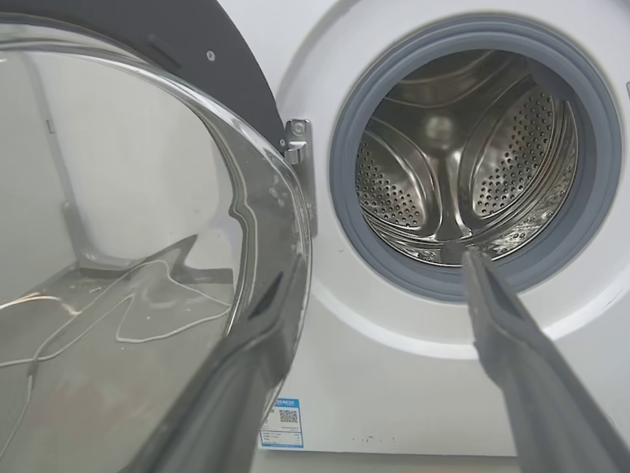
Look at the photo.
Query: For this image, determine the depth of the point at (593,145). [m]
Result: 0.410 m
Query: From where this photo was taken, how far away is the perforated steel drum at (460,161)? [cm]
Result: 80.7 cm
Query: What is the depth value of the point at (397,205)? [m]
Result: 0.860 m
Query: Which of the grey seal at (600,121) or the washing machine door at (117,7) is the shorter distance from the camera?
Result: the washing machine door
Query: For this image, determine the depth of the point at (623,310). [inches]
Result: 17.9 in
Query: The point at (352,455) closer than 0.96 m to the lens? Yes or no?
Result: yes
